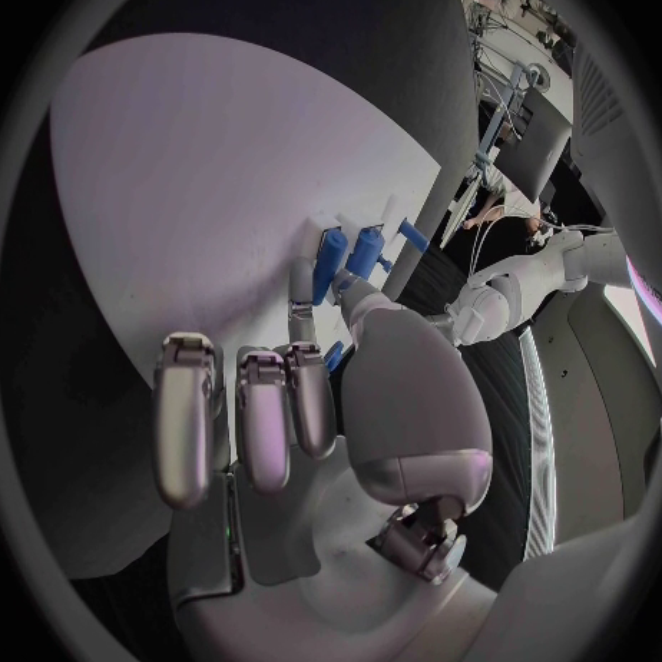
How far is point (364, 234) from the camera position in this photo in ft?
0.446

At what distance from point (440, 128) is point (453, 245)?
7.992ft

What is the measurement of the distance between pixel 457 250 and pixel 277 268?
2632 mm

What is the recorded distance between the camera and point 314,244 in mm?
117

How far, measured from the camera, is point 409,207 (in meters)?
0.230

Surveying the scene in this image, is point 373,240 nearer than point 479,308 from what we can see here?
Yes

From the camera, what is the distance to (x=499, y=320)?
0.276m

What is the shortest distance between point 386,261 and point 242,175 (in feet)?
0.651

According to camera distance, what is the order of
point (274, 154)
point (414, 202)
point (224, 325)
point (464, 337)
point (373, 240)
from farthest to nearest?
point (464, 337) → point (414, 202) → point (373, 240) → point (224, 325) → point (274, 154)

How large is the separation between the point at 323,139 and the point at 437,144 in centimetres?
22.6

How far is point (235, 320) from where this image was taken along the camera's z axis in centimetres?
11.2

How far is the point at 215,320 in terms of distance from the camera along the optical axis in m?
0.098

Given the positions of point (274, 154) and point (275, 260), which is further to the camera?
point (275, 260)

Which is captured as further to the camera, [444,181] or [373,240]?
[444,181]

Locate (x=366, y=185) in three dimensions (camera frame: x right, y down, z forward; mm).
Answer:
(28, -92, 135)

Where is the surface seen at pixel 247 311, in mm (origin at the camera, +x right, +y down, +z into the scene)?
(-54, -10, 117)

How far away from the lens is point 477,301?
0.979ft

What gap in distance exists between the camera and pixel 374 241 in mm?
139

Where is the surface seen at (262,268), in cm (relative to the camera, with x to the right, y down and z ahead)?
(-4.0, -2.9, 10.6)

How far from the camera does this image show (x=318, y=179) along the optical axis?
9.8 cm

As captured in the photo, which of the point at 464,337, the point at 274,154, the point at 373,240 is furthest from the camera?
the point at 464,337

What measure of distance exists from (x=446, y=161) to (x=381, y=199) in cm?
23.6
